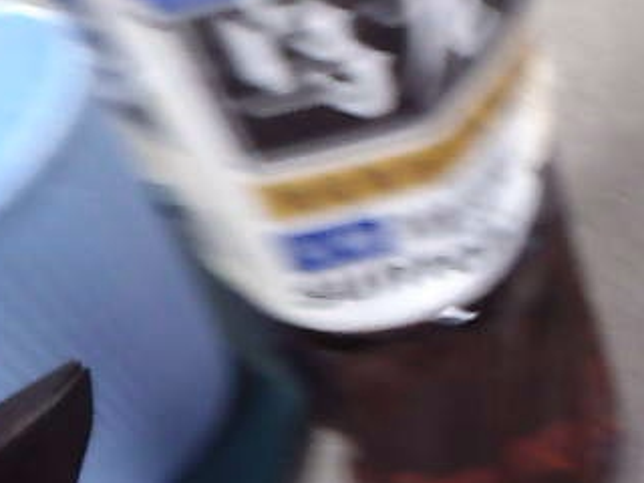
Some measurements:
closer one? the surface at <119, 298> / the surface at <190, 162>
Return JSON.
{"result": "surface at <190, 162>"}
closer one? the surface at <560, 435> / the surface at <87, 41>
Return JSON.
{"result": "surface at <87, 41>"}
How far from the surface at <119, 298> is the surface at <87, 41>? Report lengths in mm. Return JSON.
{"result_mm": 96}
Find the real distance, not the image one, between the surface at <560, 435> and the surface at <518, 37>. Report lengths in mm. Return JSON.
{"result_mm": 88}
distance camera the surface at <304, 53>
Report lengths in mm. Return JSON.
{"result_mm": 97}
